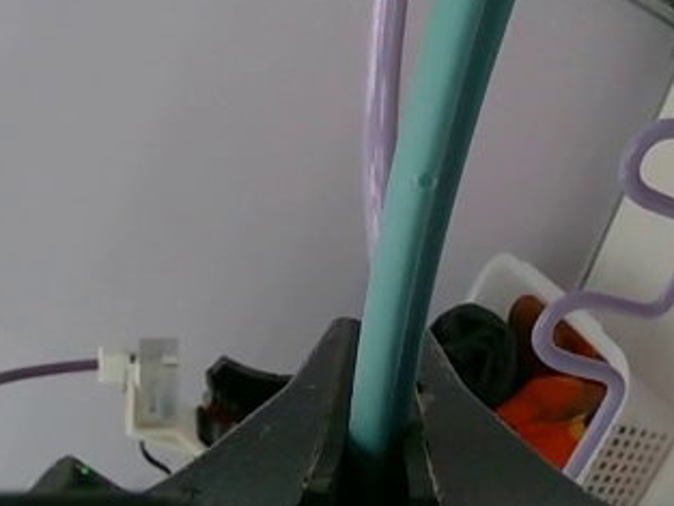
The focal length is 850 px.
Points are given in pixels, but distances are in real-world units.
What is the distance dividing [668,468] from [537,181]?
343 mm

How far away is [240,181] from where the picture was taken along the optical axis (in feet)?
2.647

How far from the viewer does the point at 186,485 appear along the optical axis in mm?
79

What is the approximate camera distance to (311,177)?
2.704ft

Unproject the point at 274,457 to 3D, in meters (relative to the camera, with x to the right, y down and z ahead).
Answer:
(-0.006, 0.020, 0.086)

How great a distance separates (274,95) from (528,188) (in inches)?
11.44

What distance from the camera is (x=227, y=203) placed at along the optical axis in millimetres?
808

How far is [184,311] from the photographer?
82.3cm

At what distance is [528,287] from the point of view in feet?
2.472

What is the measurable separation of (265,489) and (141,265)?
0.745 metres

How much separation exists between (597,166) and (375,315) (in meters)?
0.865

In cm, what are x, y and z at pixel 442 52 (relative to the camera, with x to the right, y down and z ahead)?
(1.1, -2.0, 8.4)

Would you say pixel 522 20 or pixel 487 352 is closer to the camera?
pixel 487 352

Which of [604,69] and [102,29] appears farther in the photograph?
[604,69]

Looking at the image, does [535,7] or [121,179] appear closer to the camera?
[121,179]

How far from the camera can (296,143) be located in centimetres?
81.2

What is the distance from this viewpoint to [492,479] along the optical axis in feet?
0.260
